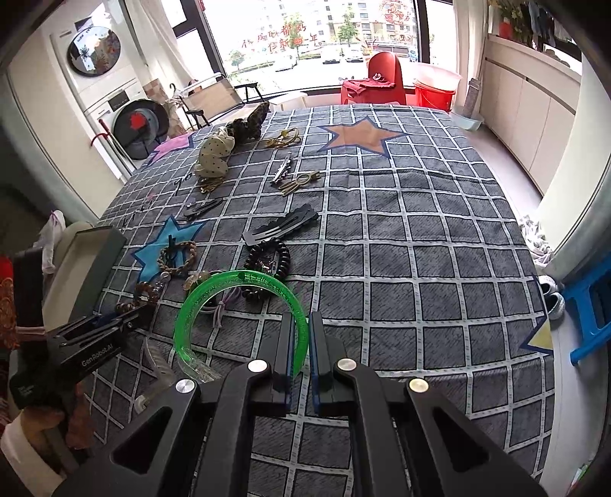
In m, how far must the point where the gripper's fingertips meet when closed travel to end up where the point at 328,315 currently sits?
0.059

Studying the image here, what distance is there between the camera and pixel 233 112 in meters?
1.399

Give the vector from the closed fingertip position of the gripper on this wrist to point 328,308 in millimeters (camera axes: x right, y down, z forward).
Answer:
(23, 2, 58)

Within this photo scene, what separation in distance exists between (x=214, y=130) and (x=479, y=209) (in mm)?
568

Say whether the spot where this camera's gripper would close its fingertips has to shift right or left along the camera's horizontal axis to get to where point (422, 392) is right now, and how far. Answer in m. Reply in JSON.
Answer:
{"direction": "right", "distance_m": 0.039}

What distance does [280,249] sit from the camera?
219mm

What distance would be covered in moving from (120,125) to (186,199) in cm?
157.8

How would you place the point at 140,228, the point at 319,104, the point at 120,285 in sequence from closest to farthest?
the point at 120,285 → the point at 140,228 → the point at 319,104

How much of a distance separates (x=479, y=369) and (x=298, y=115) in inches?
19.95

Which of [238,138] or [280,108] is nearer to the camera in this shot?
[238,138]

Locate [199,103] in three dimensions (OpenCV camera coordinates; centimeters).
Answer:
(-70.0, -111.6, 127.1)

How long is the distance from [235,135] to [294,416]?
1.369 feet

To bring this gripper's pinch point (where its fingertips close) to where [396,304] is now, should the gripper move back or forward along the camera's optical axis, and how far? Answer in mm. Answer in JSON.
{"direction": "forward", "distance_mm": 48}

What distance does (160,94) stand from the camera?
1377mm

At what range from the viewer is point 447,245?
19.4 centimetres

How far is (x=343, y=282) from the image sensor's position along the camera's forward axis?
0.649 feet

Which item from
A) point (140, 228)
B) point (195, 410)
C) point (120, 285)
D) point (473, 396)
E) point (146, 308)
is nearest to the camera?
point (195, 410)

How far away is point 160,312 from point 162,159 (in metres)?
0.443

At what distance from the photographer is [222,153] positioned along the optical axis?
0.323 metres

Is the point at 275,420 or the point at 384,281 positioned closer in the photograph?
the point at 275,420

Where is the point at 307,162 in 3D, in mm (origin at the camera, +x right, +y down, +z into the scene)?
(12, -139, 310)

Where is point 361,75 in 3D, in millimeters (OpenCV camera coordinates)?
(520, -1539, 1444)

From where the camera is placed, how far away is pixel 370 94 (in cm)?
113.8

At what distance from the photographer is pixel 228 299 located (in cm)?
20.8

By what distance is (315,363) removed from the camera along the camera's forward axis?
8.2 centimetres

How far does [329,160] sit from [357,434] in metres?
0.316
